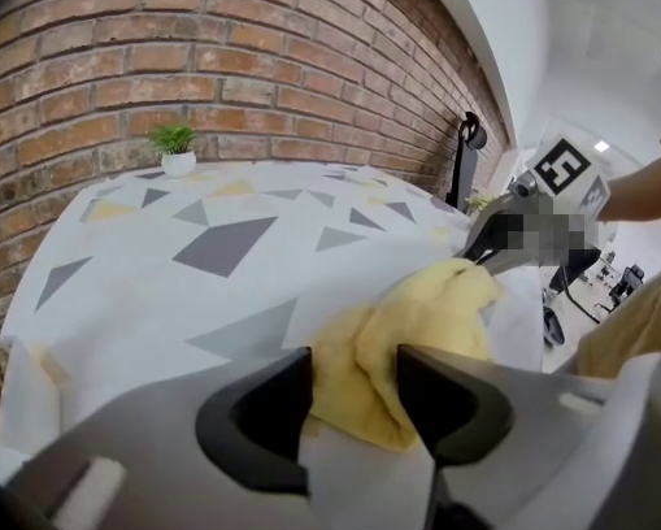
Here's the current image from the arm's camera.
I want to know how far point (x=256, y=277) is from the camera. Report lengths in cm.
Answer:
15.8 centimetres
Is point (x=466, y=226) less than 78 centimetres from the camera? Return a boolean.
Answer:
true
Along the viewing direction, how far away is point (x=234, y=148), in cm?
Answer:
37.3 centimetres
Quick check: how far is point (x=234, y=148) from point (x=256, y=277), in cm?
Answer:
37.3 centimetres
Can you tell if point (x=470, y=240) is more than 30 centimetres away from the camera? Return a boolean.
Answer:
false
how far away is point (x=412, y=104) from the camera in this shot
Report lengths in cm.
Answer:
55.1 centimetres
